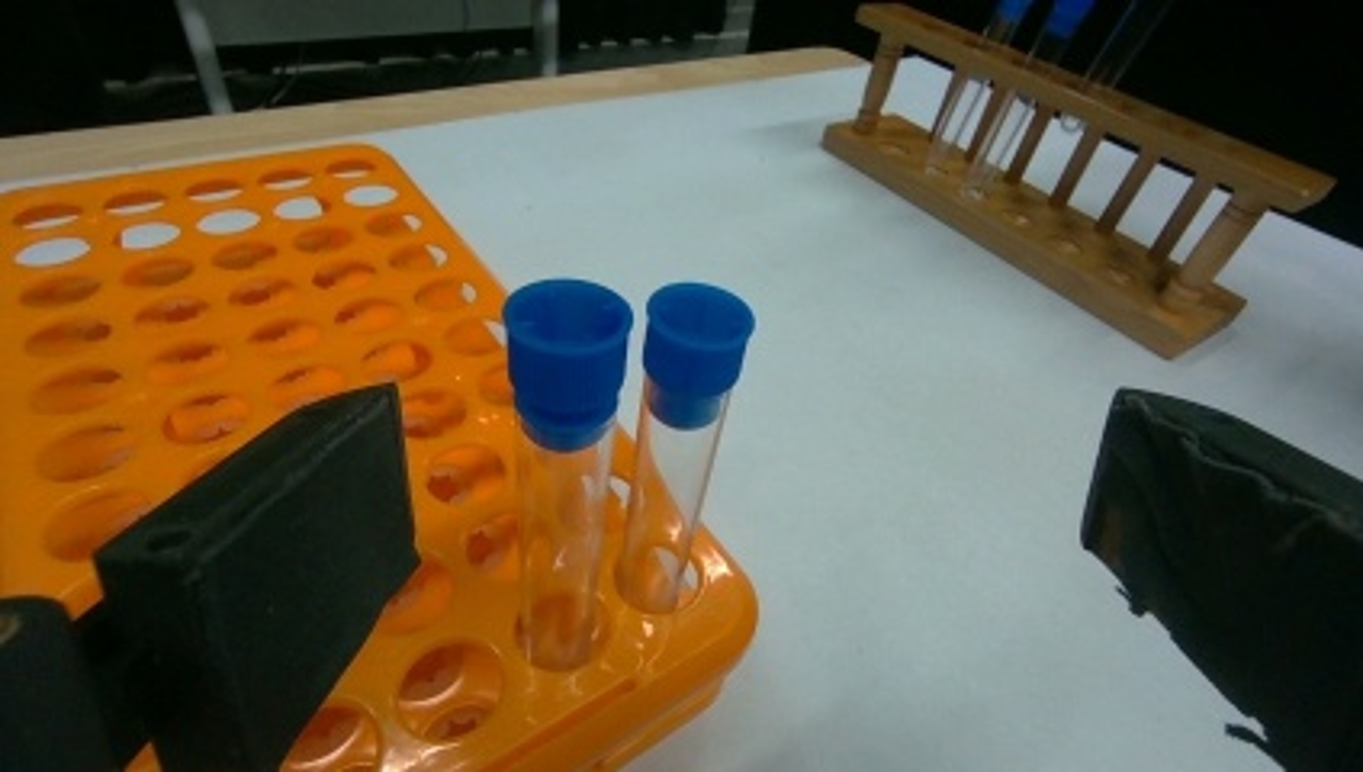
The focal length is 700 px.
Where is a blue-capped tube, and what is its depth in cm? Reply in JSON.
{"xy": [702, 323], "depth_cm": 10.8}
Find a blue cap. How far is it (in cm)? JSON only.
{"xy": [564, 313], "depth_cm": 9.2}
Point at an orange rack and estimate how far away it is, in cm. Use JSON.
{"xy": [229, 287], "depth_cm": 19.9}
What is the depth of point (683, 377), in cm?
10.4
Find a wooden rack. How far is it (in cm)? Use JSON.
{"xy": [1155, 297], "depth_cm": 33.7}
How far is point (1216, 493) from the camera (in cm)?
6.7
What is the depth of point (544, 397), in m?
0.089
